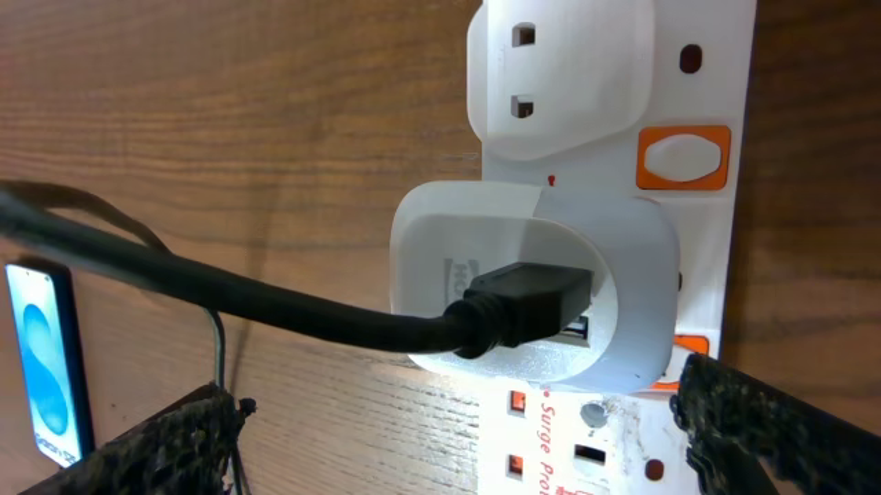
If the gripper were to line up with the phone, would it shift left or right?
Left.
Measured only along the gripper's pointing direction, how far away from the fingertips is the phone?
About 0.192 m.
